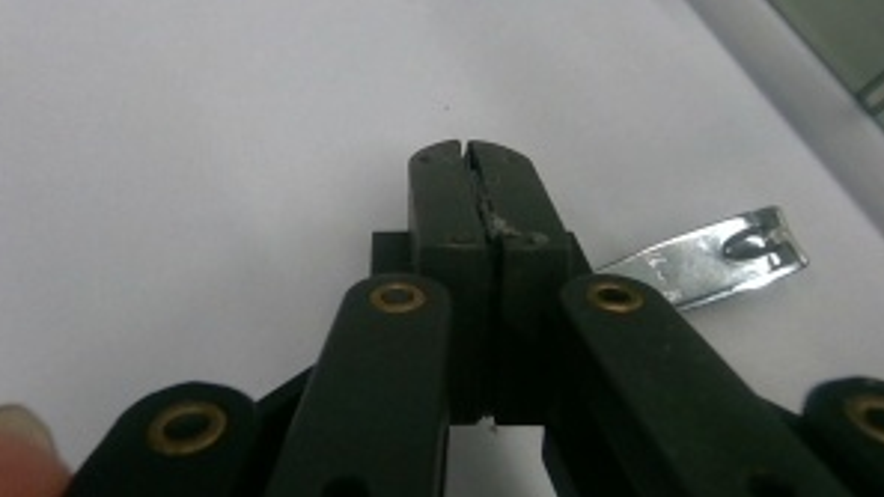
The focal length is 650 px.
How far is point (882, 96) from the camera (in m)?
0.12
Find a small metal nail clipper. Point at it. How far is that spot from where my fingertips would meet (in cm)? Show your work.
Where the fingertips would meet: at (469, 248), depth ≈ 11.2 cm
Small metal nail clipper: at (718, 257), depth ≈ 11.3 cm
Forward = object depth - fingertip depth = 11.3 - 11.2 = 0.1 cm
Right of the fingertips ≈ 4.4 cm
Down from the fingertips ≈ 0.2 cm
Distance = sqrt(forward^2 + right^2 + down^2) = sqrt(0.1^2 + 4.4^2 + 0.2^2) = 4.4 cm
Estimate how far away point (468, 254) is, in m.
0.08
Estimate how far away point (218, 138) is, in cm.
12.1
